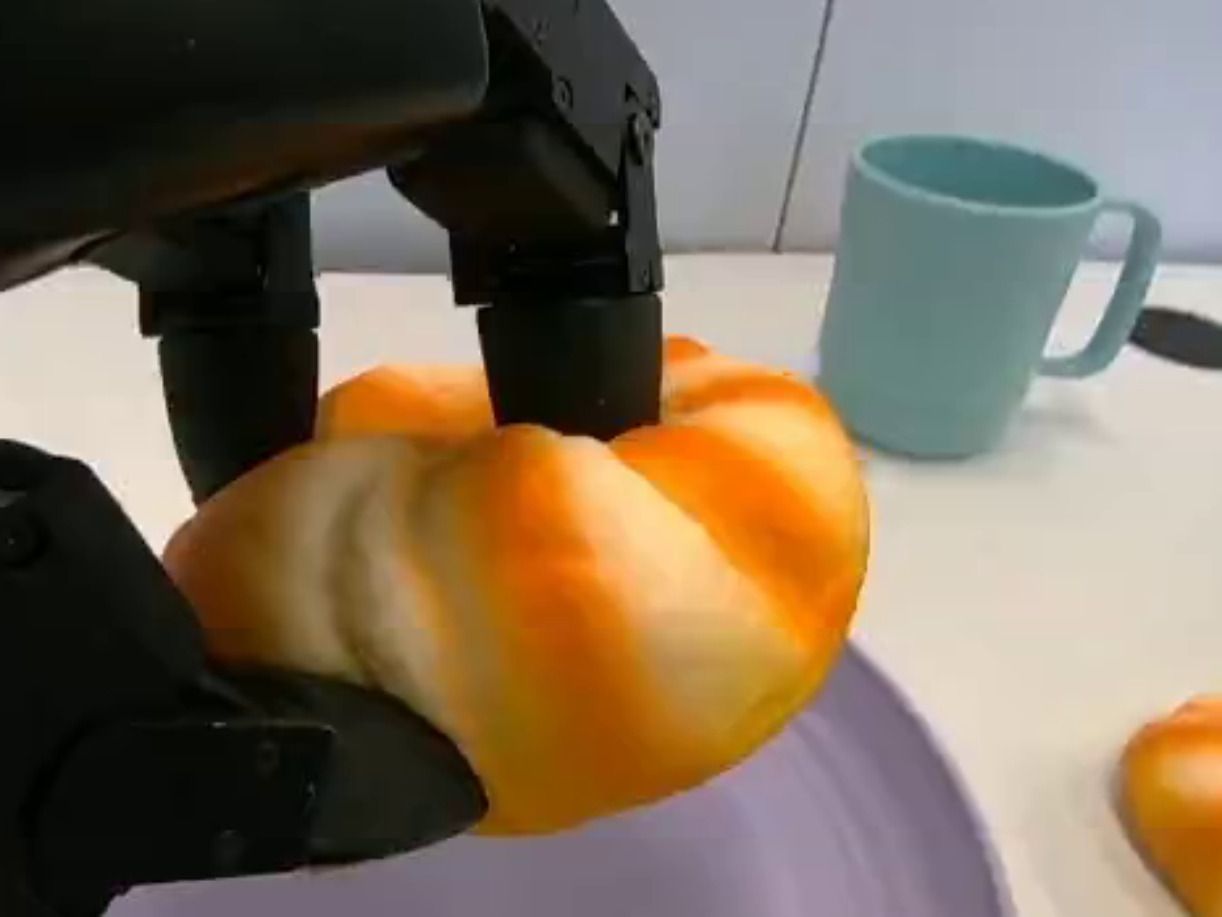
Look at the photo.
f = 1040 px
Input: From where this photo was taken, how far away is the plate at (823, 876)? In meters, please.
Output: 0.219 m or so.
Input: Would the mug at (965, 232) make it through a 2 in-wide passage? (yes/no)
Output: No.
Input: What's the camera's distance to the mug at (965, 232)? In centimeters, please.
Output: Around 31.8 cm.
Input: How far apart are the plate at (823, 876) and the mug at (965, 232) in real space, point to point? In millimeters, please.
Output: I get 196 mm.
